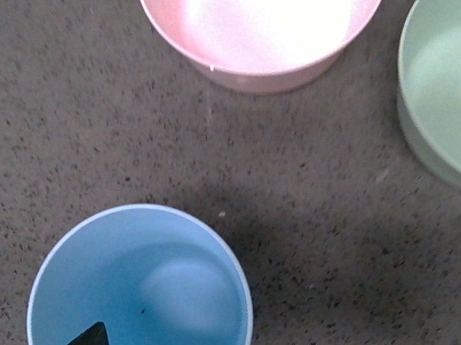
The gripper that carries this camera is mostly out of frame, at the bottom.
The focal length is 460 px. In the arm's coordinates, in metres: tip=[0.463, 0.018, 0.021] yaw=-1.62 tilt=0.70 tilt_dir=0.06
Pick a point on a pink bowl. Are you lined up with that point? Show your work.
Pink bowl: pixel (261, 21)
Spot straight below the gripper: (286, 322)
Gap right in the picture ~ -0.015 m
Gap up in the picture ~ 0.165 m
Picture right, in the arm's axes = (cos(yaw), sin(yaw)) = (cos(-1.62), sin(-1.62)) = (-0.049, -0.999)
Picture up, in the arm's axes = (-sin(yaw), cos(yaw)) = (0.999, -0.049)
Move = gap right * picture right + gap up * picture up = -0.015 * (-0.049, -0.999) + 0.165 * (0.999, -0.049) = (0.166, 0.007) m
Goal = tip + move = (0.463, 0.018) + (0.166, 0.007) = (0.629, 0.025) m
Distance to move = sqrt(0.166**2 + 0.007**2) = 0.166 m
Lined up (within 0.02 m)? 0.166 >= 0.02, so no
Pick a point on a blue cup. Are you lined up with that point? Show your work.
Blue cup: pixel (146, 270)
Spot straight below the gripper: (286, 322)
Gap right in the picture ~ -0.069 m
Gap up in the picture ~ 0.025 m
Picture right, in the arm's axes = (cos(yaw), sin(yaw)) = (cos(-1.62), sin(-1.62)) = (-0.049, -0.999)
Picture up, in the arm's axes = (-sin(yaw), cos(yaw)) = (0.999, -0.049)
Move = gap right * picture right + gap up * picture up = -0.069 * (-0.049, -0.999) + 0.025 * (0.999, -0.049) = (0.028, 0.068) m
Goal = tip + move = (0.463, 0.018) + (0.028, 0.068) = (0.491, 0.086) m
Distance to move = sqrt(0.028**2 + 0.068**2) = 0.074 m
Lined up (within 0.02 m)? 0.074 >= 0.02, so no
